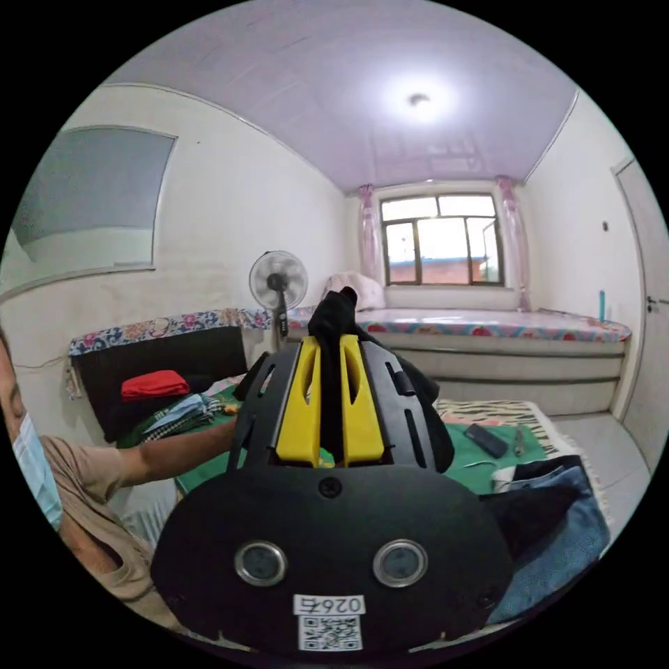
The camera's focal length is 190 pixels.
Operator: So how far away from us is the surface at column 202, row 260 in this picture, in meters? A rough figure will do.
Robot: 1.37
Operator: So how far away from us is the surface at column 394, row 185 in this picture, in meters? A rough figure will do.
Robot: 3.06
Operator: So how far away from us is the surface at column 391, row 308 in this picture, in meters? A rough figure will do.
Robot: 3.26
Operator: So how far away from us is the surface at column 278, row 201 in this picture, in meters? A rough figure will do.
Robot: 2.08
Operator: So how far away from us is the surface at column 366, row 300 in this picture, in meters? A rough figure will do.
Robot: 2.83
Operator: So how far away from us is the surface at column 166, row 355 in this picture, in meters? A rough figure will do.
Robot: 1.03
